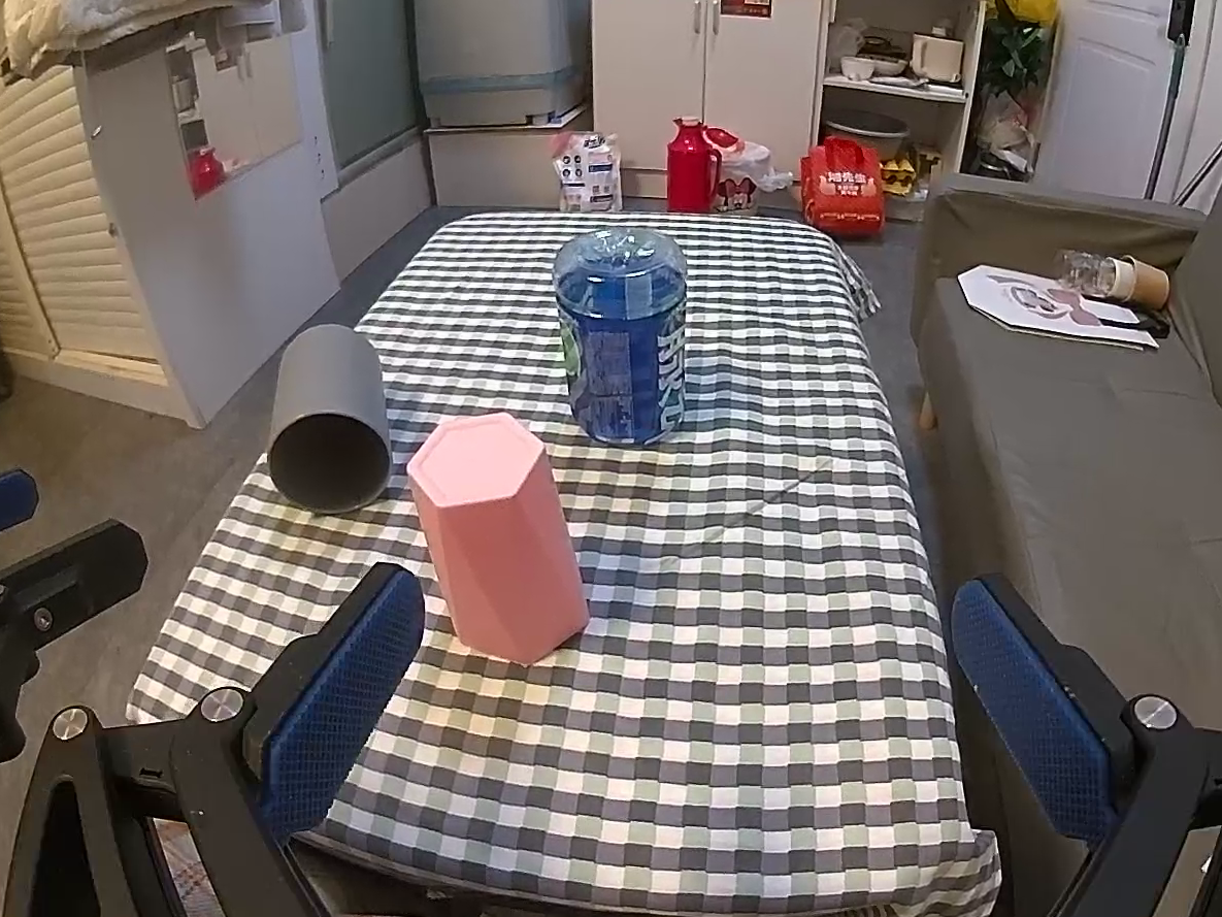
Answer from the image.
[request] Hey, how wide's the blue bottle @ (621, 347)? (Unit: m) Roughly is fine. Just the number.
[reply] 0.07
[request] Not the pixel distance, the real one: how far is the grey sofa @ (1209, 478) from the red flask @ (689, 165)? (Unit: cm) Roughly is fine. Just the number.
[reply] 139
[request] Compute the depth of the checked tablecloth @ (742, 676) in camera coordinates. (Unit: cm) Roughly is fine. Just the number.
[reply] 26
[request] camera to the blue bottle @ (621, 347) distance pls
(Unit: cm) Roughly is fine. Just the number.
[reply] 33
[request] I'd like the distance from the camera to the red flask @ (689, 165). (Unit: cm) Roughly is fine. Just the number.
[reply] 161
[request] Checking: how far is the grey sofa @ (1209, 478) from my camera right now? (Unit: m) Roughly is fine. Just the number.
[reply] 0.63
